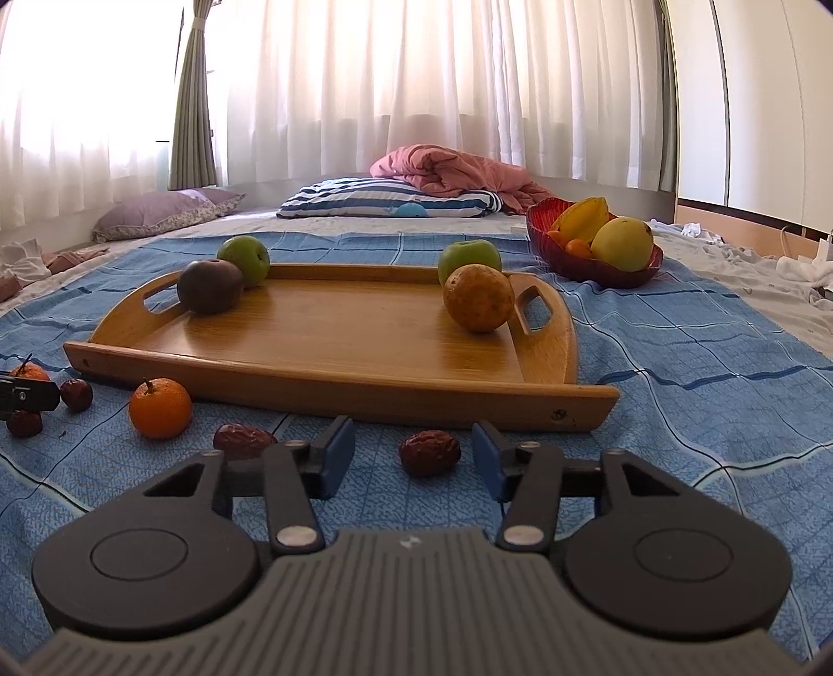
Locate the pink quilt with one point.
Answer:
(447, 169)
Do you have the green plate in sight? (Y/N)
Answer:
N
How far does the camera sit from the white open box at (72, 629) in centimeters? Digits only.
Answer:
not in frame
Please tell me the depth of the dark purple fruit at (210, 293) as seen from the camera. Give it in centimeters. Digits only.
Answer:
30.5
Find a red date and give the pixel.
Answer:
(429, 452)
